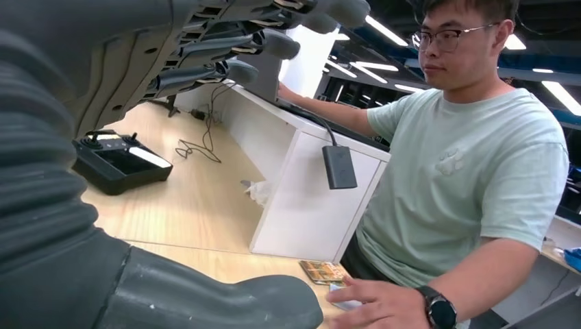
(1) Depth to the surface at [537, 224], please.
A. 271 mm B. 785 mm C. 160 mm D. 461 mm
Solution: D. 461 mm
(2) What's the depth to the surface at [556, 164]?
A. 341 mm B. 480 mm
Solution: B. 480 mm
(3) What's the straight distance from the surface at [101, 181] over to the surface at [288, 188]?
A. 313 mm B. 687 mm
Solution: A. 313 mm
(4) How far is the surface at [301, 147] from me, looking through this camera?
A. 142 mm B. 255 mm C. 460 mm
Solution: C. 460 mm
